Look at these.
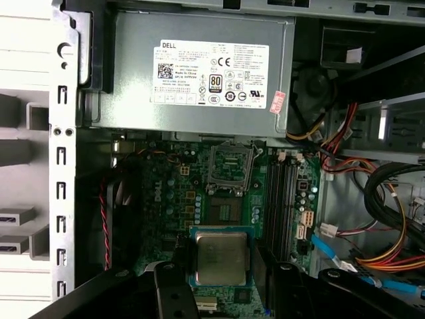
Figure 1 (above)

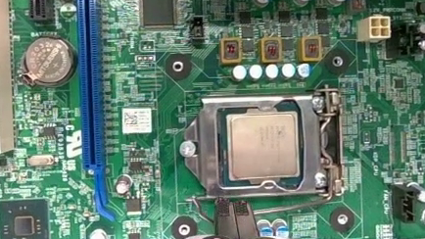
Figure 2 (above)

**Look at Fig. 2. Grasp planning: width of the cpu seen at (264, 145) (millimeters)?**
33 mm

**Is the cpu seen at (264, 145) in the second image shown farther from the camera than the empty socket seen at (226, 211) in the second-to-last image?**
no

